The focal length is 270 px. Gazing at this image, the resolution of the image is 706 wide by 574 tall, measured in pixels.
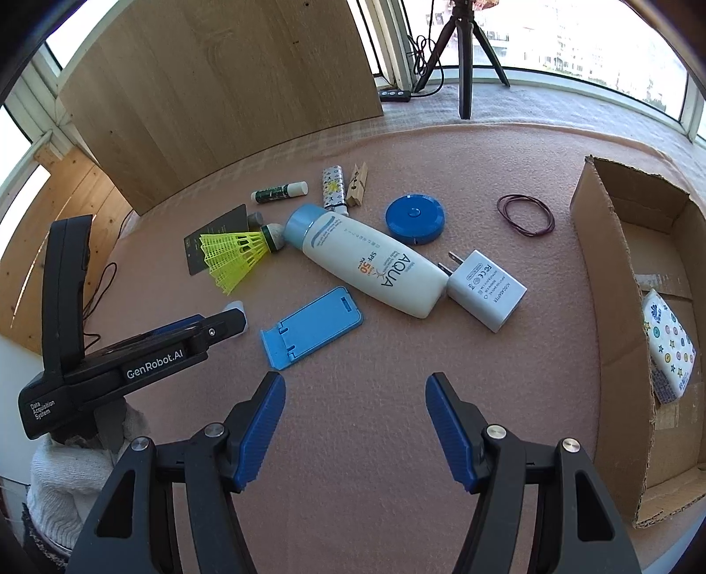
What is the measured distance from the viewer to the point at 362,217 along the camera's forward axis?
24.2cm

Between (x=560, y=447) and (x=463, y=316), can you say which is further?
(x=463, y=316)

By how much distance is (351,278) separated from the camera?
19.8 cm

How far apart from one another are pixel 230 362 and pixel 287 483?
0.372ft

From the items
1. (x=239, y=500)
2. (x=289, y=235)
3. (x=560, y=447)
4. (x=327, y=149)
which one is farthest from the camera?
(x=327, y=149)

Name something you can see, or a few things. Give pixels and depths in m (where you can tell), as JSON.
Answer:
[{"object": "patterned tissue pack", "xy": [669, 347]}, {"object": "phone stand", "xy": [311, 327], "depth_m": 0.205}, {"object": "tripod", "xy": [463, 58]}, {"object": "cardboard box", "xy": [618, 265]}]

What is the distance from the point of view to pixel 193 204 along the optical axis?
368mm

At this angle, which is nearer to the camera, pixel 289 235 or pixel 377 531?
pixel 377 531

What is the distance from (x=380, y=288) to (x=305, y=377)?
0.275 ft

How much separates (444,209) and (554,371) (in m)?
0.160

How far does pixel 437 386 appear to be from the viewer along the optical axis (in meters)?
0.104

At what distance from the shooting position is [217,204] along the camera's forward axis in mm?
338

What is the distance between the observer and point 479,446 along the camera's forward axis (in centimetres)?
6.7

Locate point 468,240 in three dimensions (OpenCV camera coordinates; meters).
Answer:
(0.092, -0.055, 0.202)

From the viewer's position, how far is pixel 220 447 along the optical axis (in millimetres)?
69

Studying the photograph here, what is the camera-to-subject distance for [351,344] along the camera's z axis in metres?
0.195

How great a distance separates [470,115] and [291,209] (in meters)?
0.270

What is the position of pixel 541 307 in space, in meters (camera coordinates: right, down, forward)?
(0.135, -0.001, 0.164)
